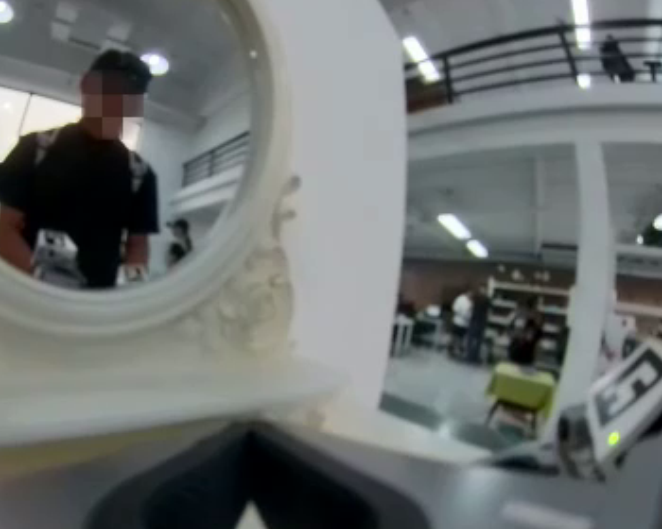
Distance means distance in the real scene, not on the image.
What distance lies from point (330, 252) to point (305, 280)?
0.101m

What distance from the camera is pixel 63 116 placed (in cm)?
21.4

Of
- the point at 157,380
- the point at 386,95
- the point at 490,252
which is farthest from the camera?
the point at 490,252

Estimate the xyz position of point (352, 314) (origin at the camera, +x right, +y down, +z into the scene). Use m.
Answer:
(0.056, 0.124, 0.718)

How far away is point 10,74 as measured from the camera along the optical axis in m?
0.152

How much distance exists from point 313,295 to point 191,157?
0.341 meters

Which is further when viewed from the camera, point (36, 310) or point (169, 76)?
point (169, 76)

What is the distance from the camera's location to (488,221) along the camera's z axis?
4619mm

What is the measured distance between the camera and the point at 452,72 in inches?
121.16

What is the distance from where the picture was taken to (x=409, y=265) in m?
5.593

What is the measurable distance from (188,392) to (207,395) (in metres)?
0.023

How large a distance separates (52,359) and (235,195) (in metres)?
0.336

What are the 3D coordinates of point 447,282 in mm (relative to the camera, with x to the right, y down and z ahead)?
(2169, 315, 5407)

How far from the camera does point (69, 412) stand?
15.3cm

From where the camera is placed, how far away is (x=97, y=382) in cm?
22.6

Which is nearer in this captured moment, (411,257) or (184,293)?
(184,293)

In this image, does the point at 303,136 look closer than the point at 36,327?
No

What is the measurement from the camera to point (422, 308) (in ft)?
17.309

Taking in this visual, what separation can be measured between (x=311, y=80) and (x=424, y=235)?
4.714 meters

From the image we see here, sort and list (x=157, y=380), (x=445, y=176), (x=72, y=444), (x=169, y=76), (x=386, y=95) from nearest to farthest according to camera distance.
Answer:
(x=72, y=444)
(x=157, y=380)
(x=169, y=76)
(x=386, y=95)
(x=445, y=176)

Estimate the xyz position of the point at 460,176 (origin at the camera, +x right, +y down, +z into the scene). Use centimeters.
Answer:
(160.0, -105.6, 347.6)

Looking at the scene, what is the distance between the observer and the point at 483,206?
13.612 feet

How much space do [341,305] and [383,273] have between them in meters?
0.249
